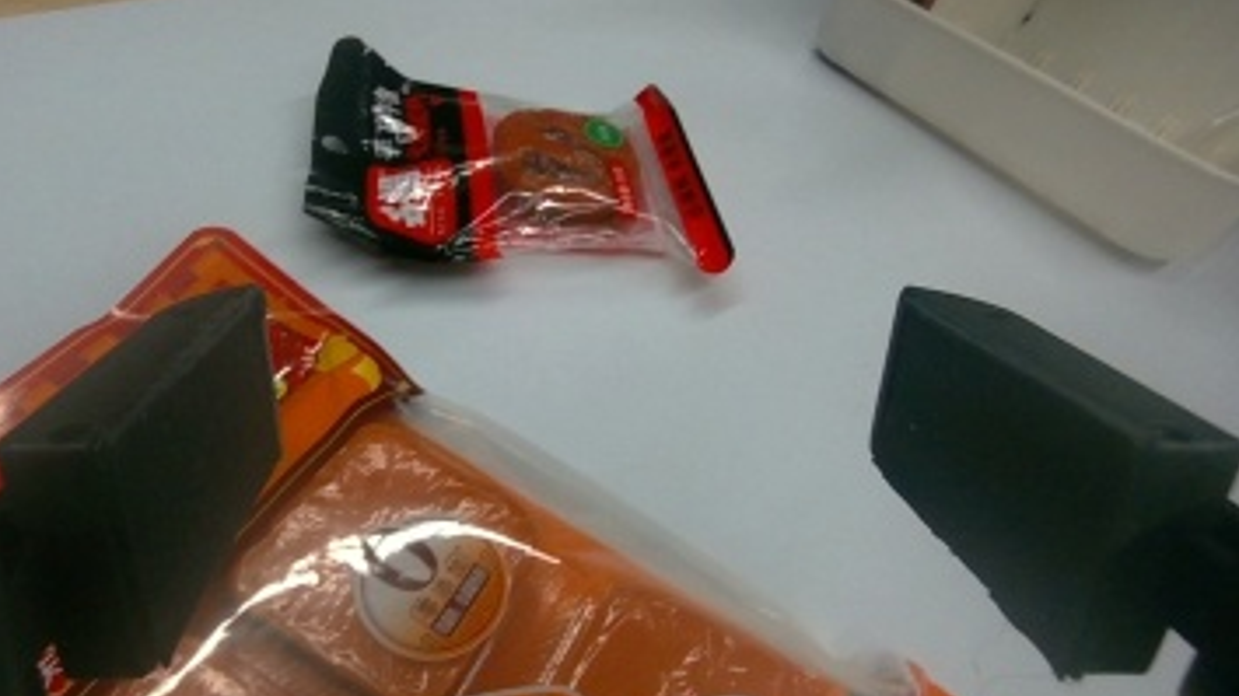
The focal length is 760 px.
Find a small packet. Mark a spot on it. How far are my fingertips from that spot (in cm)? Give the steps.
Where the fingertips would meet: pixel (565, 324), depth ≈ 10.8 cm
Small packet: pixel (463, 173), depth ≈ 28.4 cm
Forward = object depth - fingertip depth = 28.4 - 10.8 = 17.6 cm
Right of the fingertips ≈ -3.0 cm
Down from the fingertips ≈ -6.4 cm
Distance = sqrt(forward^2 + right^2 + down^2) = sqrt(17.6^2 + (-3.0)^2 + (-6.4)^2) = 19.0 cm
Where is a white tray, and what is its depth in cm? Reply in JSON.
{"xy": [1086, 68], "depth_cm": 43.2}
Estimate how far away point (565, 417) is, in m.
0.24
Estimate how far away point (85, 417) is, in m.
0.07
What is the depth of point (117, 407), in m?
0.07
